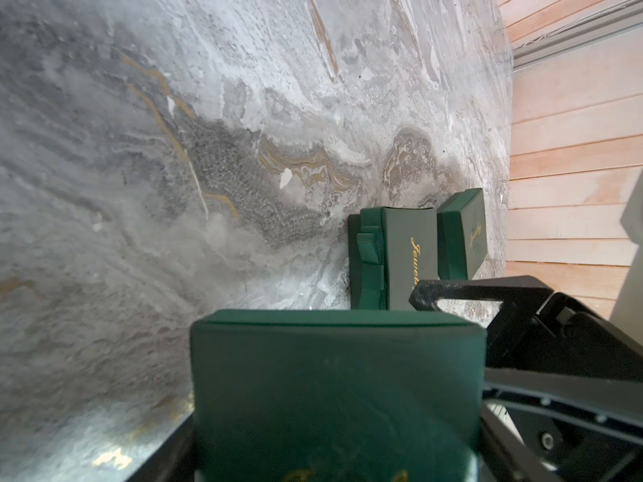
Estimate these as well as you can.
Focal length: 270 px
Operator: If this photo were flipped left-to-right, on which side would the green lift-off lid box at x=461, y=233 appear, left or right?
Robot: left
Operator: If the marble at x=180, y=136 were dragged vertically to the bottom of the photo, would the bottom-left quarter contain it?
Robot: yes
